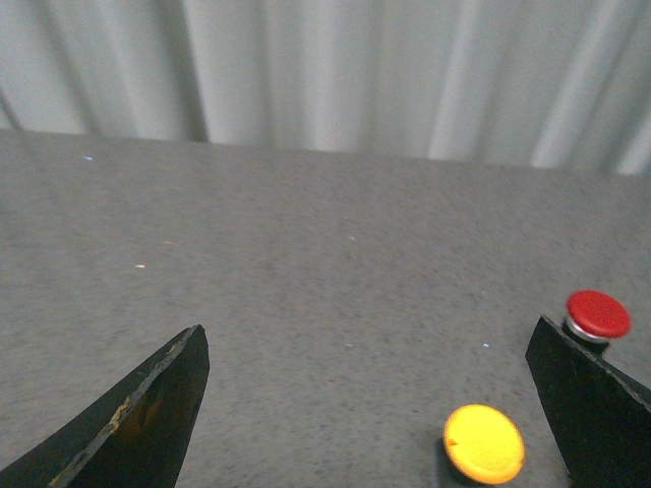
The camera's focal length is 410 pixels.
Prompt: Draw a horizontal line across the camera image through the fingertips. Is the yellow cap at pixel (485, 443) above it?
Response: No

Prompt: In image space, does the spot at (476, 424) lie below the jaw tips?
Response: Yes

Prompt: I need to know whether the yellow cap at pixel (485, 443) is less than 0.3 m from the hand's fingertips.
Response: Yes

